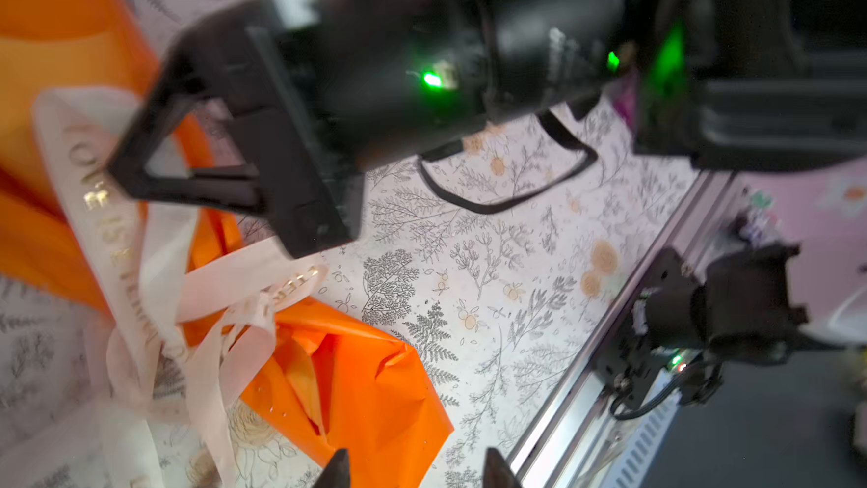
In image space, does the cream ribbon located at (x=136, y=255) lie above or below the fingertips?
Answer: Above
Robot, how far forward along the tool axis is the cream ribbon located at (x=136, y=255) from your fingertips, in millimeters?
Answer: Approx. 91 mm
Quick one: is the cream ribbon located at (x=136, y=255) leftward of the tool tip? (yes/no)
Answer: Yes
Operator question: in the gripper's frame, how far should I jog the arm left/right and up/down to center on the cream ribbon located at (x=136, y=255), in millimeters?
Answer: 138 mm to the left; 24 mm up
